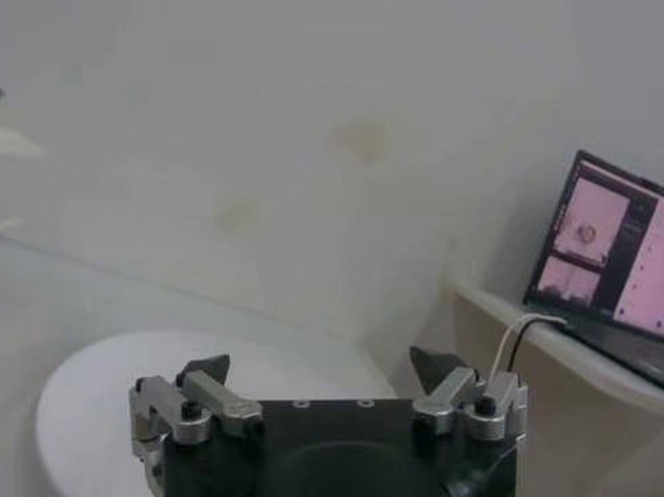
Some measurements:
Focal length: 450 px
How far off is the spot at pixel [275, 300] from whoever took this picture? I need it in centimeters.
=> 74cm
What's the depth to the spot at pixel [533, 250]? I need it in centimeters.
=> 82cm
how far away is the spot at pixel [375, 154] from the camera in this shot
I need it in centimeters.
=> 72cm
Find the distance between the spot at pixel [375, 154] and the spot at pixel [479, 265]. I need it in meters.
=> 0.27m
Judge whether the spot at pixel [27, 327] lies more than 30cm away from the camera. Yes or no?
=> yes
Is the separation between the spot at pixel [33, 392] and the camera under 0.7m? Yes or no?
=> yes
